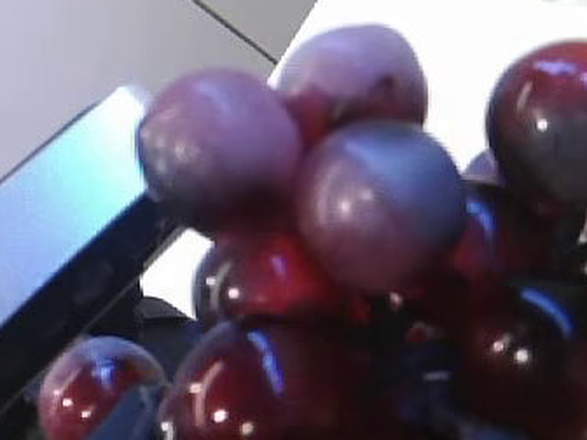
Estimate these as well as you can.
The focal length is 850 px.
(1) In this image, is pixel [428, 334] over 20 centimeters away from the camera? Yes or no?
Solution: no
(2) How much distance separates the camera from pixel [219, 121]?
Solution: roughly 9.8 centimeters
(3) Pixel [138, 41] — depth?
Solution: roughly 124.1 centimeters
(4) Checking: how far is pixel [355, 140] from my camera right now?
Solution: roughly 9.8 centimeters
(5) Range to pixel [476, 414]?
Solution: roughly 9.5 centimeters
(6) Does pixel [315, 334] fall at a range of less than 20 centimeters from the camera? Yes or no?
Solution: yes
